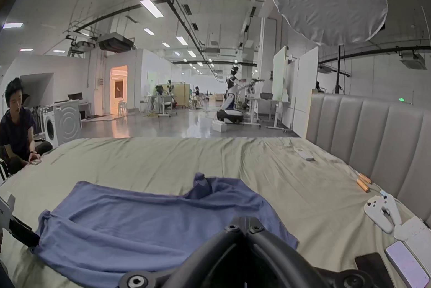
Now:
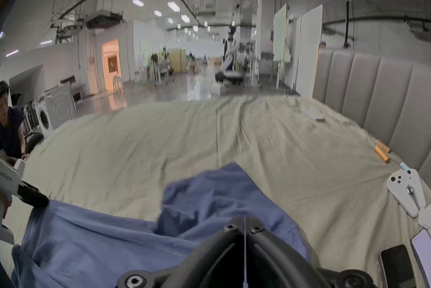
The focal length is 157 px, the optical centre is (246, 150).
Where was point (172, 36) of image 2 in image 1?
[177, 69]
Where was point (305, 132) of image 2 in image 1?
[296, 170]
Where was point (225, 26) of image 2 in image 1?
[228, 64]
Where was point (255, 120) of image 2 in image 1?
[254, 159]
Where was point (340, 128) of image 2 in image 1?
[327, 166]
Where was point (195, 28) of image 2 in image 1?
[199, 63]
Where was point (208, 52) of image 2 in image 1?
[210, 88]
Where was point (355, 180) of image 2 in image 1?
[335, 207]
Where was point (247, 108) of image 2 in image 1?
[247, 148]
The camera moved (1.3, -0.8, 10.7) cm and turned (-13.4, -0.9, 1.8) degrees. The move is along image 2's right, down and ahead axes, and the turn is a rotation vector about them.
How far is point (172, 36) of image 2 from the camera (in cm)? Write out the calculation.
Match in image 1: (177, 69)
Lens distortion: too large to triangulate
Depth by eye ≈ 515.1 cm
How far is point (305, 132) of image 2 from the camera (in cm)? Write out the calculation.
Match in image 1: (296, 170)
Lens distortion: small
Corrected for the turn = (296, 170) rotated by (13.4, 0.9, -1.8) degrees = (299, 131)
Parallax in x = 299 − 305 = -6 px, too small to triangulate
Depth by eye ≈ 51.0 cm
